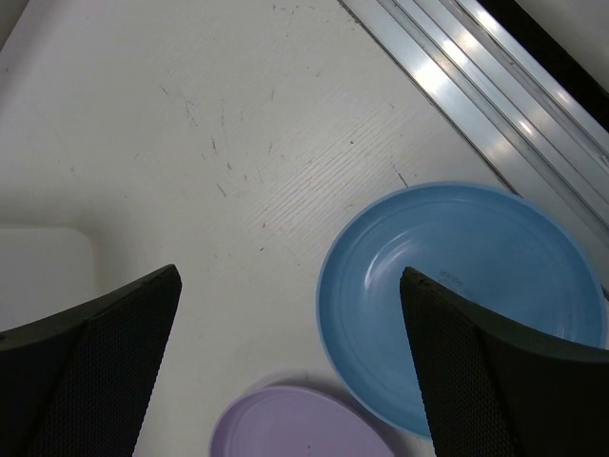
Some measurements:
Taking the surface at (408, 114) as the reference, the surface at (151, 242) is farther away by 10.3 cm.
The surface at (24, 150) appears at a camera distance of 45.1 cm.
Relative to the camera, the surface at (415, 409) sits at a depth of 30.4 cm.
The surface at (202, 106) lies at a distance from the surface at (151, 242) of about 15.1 cm.
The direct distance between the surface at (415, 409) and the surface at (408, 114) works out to 23.8 cm.
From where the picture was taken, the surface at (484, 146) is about 27.9 cm away.
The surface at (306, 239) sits 33.3 cm from the camera.
